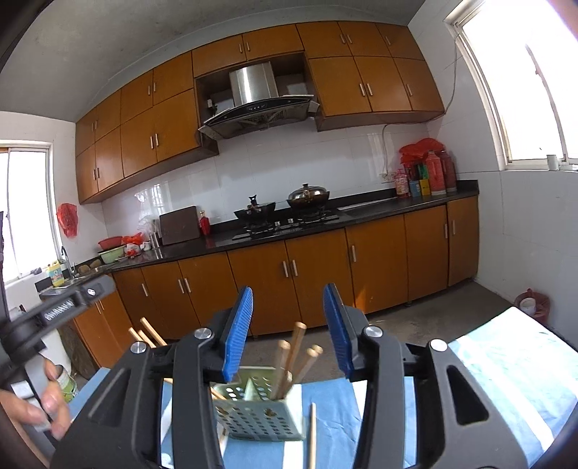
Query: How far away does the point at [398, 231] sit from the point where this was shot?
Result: About 133 cm.
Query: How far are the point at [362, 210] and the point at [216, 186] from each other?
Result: About 124 cm.
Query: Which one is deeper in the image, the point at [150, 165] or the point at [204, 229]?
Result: The point at [204, 229].
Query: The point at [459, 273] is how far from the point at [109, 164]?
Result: About 315 cm.
